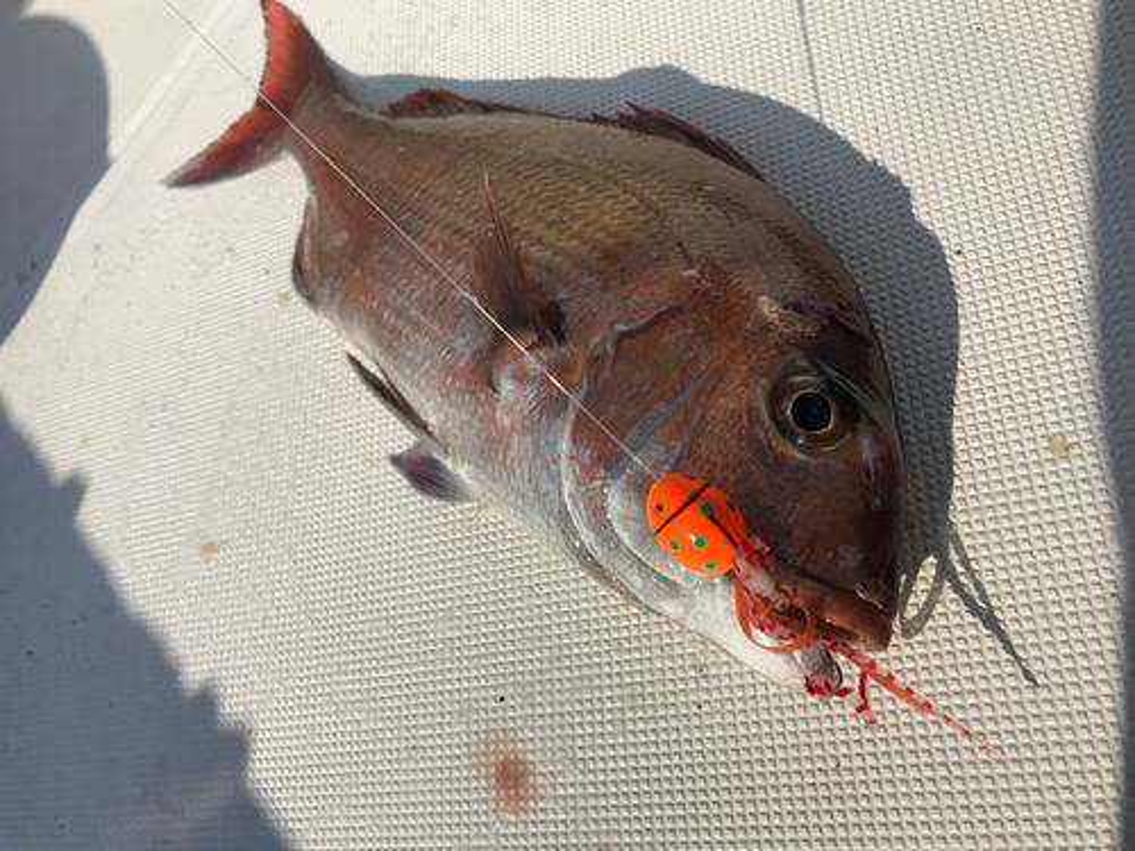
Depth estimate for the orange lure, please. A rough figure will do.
24 cm
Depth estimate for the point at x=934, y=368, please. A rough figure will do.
34 cm
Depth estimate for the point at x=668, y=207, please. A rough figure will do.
30 cm
